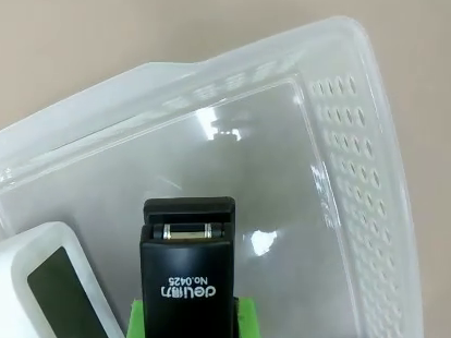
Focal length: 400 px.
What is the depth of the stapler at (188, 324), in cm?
12.4
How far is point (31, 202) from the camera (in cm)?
22.1
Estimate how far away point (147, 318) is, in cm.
12.0
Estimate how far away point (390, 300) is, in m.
0.16
